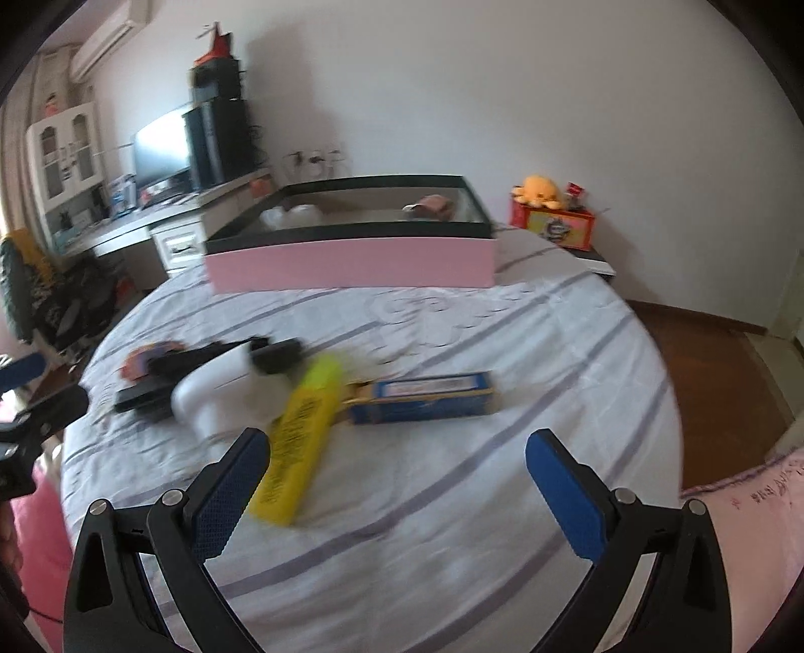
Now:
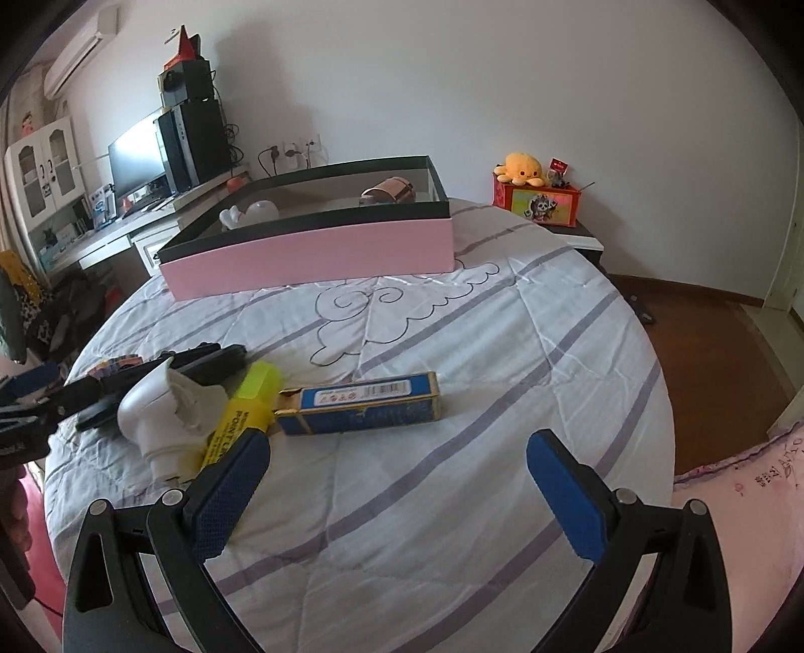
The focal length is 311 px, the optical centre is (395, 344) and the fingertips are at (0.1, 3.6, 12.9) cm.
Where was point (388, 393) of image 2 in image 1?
[454, 387]
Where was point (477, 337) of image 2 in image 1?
[519, 345]
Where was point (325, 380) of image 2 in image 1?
[387, 375]
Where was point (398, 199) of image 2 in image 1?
[439, 216]
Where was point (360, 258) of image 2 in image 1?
[406, 268]
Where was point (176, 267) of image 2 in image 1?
[220, 260]
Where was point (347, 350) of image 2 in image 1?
[404, 351]
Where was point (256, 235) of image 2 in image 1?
[304, 237]
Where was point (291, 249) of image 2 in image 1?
[338, 254]
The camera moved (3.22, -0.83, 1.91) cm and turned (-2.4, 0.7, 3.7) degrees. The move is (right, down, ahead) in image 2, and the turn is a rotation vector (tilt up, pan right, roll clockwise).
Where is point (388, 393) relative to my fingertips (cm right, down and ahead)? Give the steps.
Same point in image 1: (454, 387)
Lens distortion: small
With the camera's turn undone = (454, 387) rotated by (2.4, -0.7, -3.7) degrees = (452, 370)
Parallax in x = 452 - 388 = 64 px
Pixels from centre = 452 - 395 = 57 px
Depth = (focal length * move right - pixels from centre * move ahead) / parallax = (311 * 3.22 - 57 * 1.91) / 64 = (1001.42 - 108.87) / 64 = 892.55 / 64 = 13.9 cm
Right of the camera = (x - centre x) * depth / focal length = (388 - 395) * 13.9 / 311 = -0.3 cm
Down from the camera = (y - centre y) * depth / focal length = (393 - 344) * 13.9 / 311 = 2.2 cm
From the fingertips = (right, down, depth) - fingertips = (-0.3, 2.2, 13.9) - (0.1, 3.6, 12.9) = (-0.4, -1.4, 1.0) cm
Between the fingers? maybe
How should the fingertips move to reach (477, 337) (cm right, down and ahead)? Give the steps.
Same point in image 1: (519, 345)
Lens distortion: too large to triangulate
Depth by eye ≈ 17.9 cm
Right of the camera = (x - centre x) * depth / focal length = (477 - 395) * 17.9 / 311 = 4.7 cm
Down from the camera = (y - centre y) * depth / focal length = (337 - 344) * 17.9 / 311 = -0.4 cm
From the fingertips = (right, down, depth) - fingertips = (4.7, -0.4, 17.9) - (0.1, 3.6, 12.9) = (4.6, -4.0, 5.0) cm
Between the fingers? no
